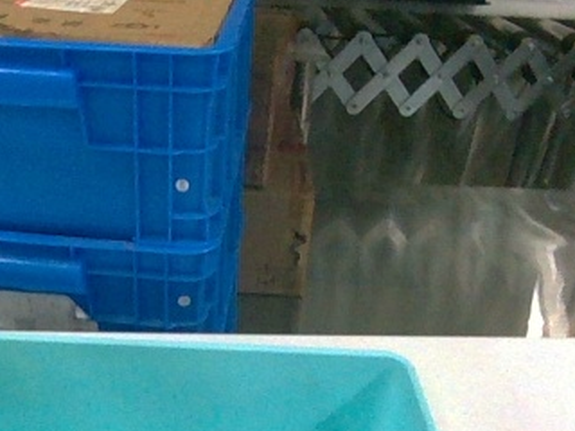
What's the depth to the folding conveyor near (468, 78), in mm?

1497 mm, roughly.

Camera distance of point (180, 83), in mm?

Approximately 518 mm.

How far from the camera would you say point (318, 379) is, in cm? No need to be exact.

That's 37 cm.

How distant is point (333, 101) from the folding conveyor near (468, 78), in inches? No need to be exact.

11 in or so.

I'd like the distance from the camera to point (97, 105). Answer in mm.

That's 522 mm.

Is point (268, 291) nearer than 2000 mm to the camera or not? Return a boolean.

True

